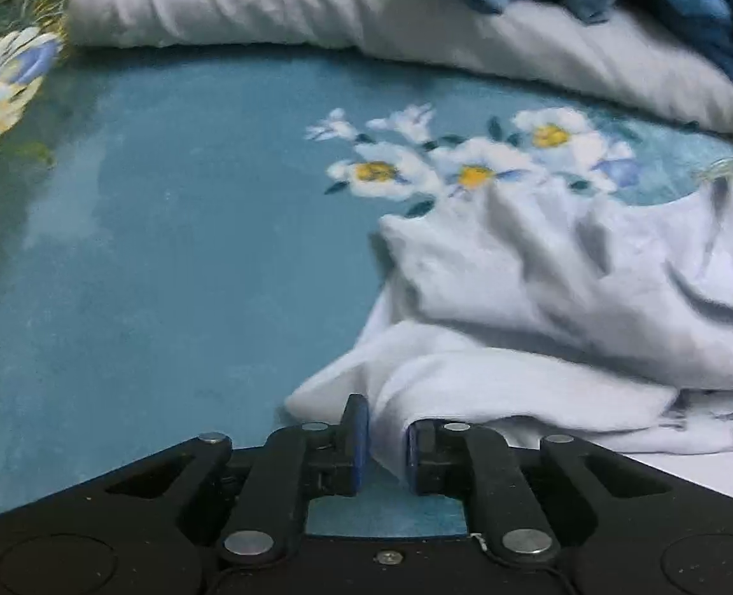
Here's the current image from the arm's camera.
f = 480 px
What's the range from the camera to the pale grey folded quilt at column 270, row 0 (m)? Roughly is fine.

Estimated at 0.29 meters.

Compute the depth of the point at column 44, row 84 in camera coordinates. Answer in m. Roughly is fine.

I'd say 0.32 meters.

Are the camera and the teal floral bedspread at column 161, row 260 separated by more than 0.14 meters?

Yes.

What is the distance between the point at column 209, row 69 and the teal floral bedspread at column 161, row 260, measured point to point (m)? Roughly is fine.

My estimate is 0.17 meters.

What's the depth of the crumpled light blue T-shirt at column 607, row 324 in this frame (m)? Roughly is fine.

The depth is 0.20 meters.

The point at column 693, row 119 from the crumpled light blue T-shirt at column 607, row 324, distance (m)? Roughly is fine.

Straight line: 0.27 meters.

Tell me how far it is between the pale grey folded quilt at column 270, row 0 and the point at column 18, row 110. Answer in m. Roughly is fine.

0.25 meters or so.

depth of the point at column 22, row 91
Answer in m. Roughly is fine.

0.32 meters.

